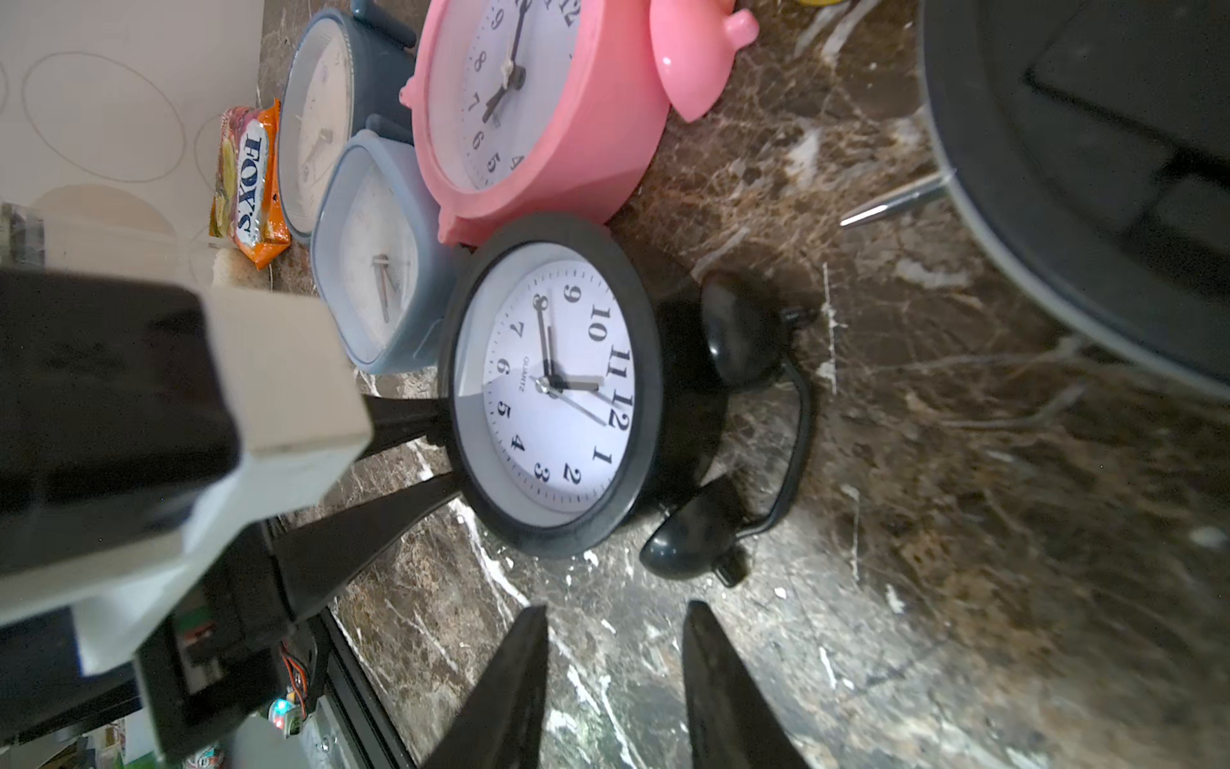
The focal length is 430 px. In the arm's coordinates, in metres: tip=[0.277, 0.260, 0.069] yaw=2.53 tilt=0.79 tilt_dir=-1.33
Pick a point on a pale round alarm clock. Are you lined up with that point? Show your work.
Pale round alarm clock: pixel (532, 94)
Where the gripper would land, going straight down: (695, 570)
Error right in the image ≈ -0.060 m
Error up in the image ≈ 0.151 m
Image right, in the arm's axes = (cos(yaw), sin(yaw)) = (cos(2.53), sin(2.53)) = (-0.819, 0.574)
Image up, in the arm's axes = (-sin(yaw), cos(yaw)) = (-0.574, -0.819)
Move = error right * image right + error up * image up = -0.060 * (-0.819, 0.574) + 0.151 * (-0.574, -0.819) = (-0.038, -0.158) m
Goal = tip + move = (0.277, 0.260) + (-0.038, -0.158) = (0.239, 0.102) m
Length of the move = sqrt((-0.038)^2 + (-0.158)^2) = 0.163 m
Lined up (within 0.02 m)? 0.163 >= 0.02, so no
